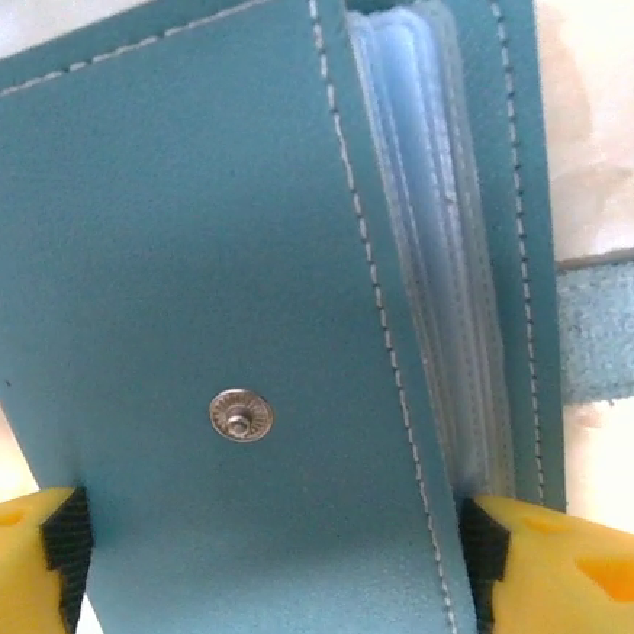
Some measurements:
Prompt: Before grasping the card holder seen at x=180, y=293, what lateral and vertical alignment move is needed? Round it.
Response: Left 1 centimeter, up 4 centimeters.

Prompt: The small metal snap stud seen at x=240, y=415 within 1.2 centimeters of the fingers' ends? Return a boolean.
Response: False

